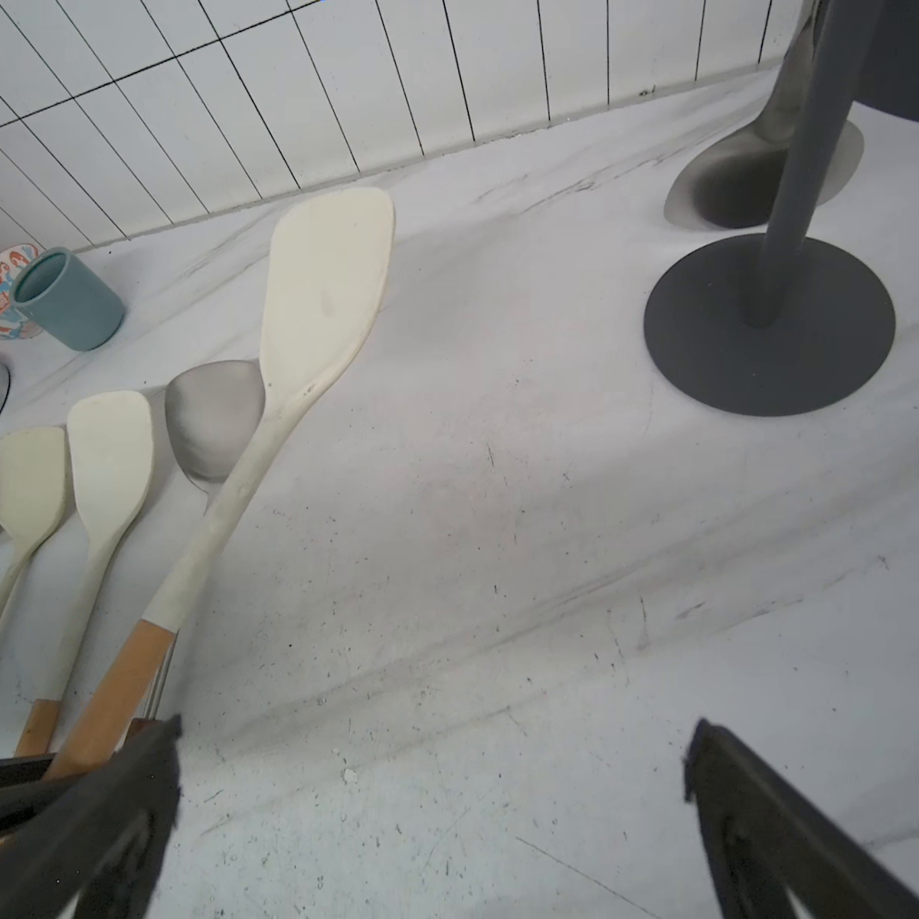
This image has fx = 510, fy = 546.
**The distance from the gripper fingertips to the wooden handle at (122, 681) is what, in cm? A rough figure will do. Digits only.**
17

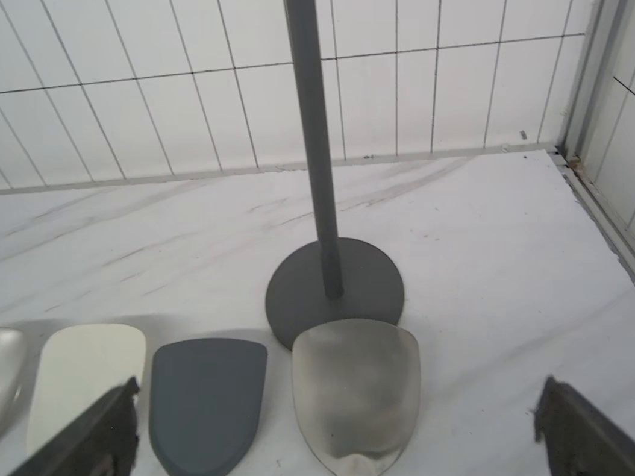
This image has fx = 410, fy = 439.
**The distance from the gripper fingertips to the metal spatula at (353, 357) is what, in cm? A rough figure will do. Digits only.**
25

